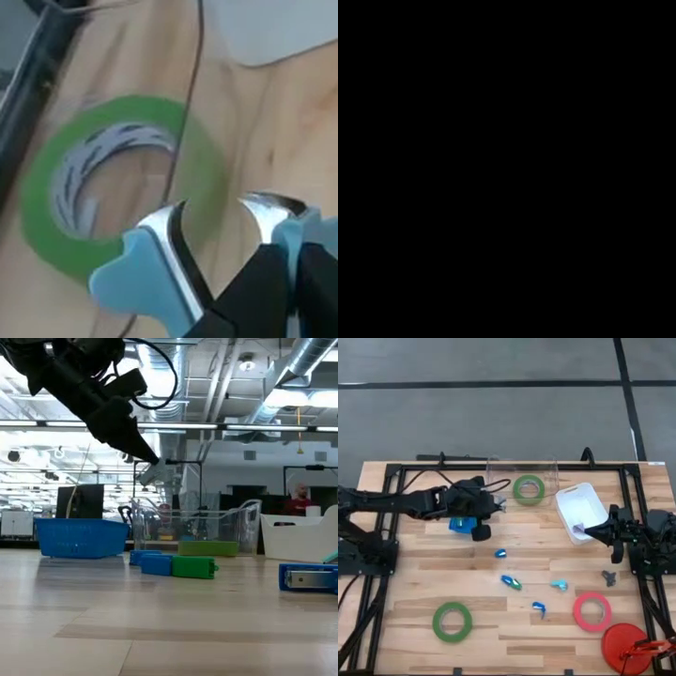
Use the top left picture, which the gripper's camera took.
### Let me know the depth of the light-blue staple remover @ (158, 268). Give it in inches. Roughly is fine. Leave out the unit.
5

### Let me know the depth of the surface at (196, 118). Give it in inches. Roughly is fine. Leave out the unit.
12

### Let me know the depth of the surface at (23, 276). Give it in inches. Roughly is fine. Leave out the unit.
13

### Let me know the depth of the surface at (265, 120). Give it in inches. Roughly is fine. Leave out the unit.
13

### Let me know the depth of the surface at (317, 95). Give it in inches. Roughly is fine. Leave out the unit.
13

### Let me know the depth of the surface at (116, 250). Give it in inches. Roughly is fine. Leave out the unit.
11

